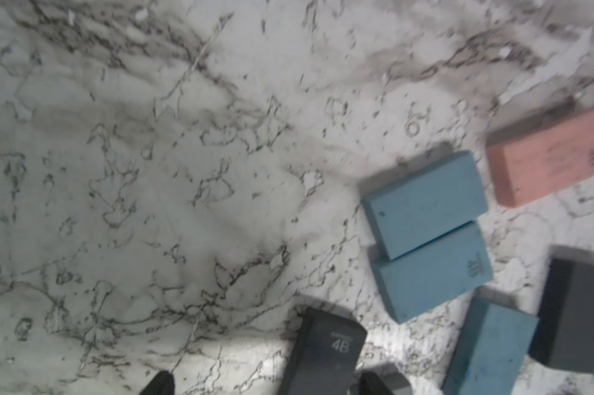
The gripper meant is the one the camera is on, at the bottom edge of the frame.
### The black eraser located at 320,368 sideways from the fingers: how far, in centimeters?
About 2.3 cm right, I think.

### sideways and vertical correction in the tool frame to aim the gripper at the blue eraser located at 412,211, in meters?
Move the gripper 0.058 m right and 0.034 m up.

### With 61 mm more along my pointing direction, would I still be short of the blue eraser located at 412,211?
No

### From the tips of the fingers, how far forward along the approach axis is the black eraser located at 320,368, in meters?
Approximately 0.021 m.

